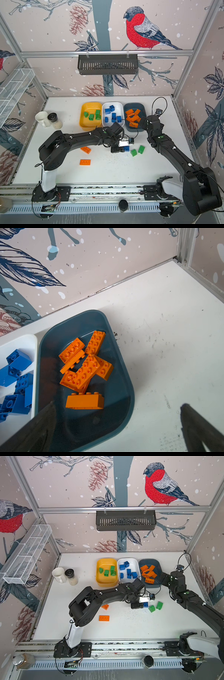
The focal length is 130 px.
The approach depth from the fingertips to the teal tub at (94, 423) is about 80 millimetres.
With the gripper as reference, the teal tub at (94, 423) sits to the left.
